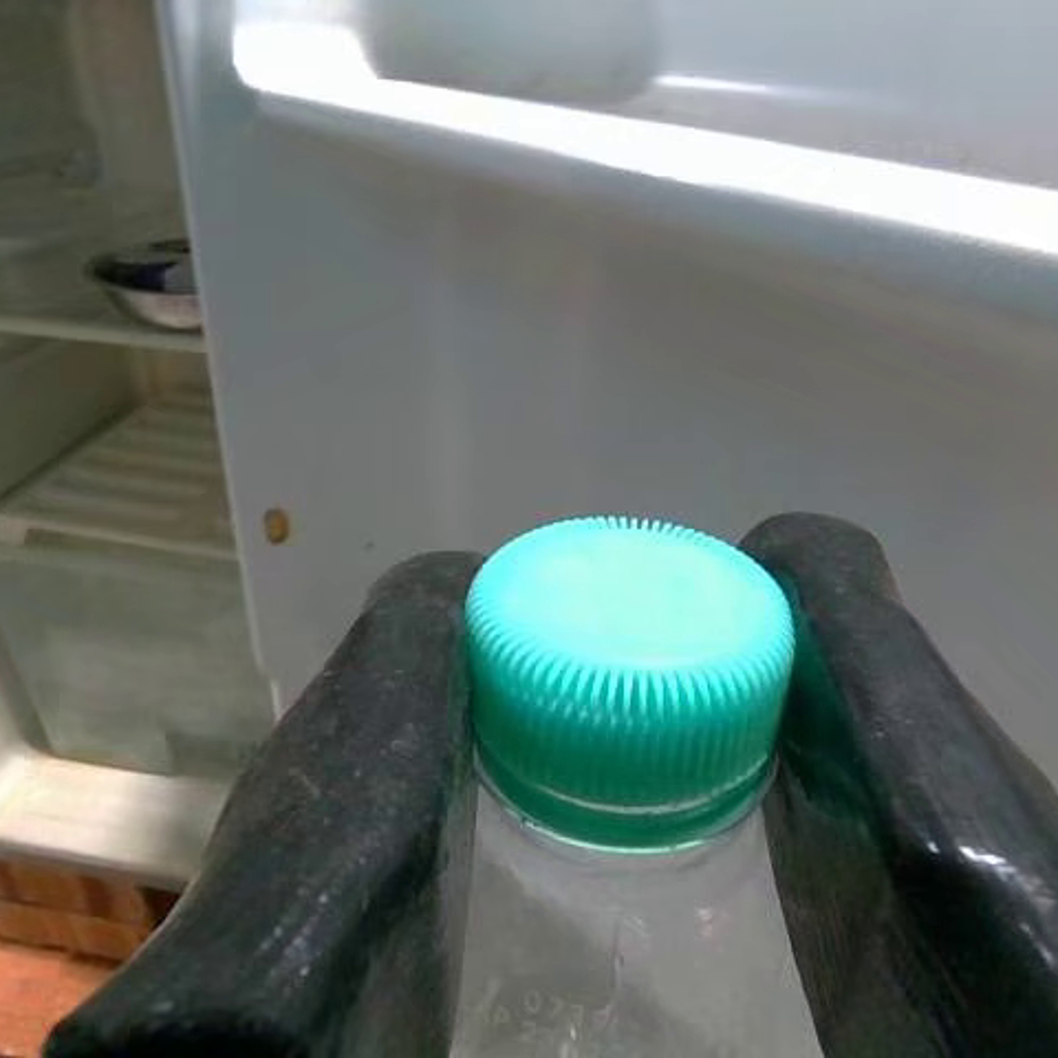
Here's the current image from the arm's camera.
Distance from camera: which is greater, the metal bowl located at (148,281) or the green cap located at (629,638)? metal bowl
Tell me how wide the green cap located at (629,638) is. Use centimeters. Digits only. 2.5
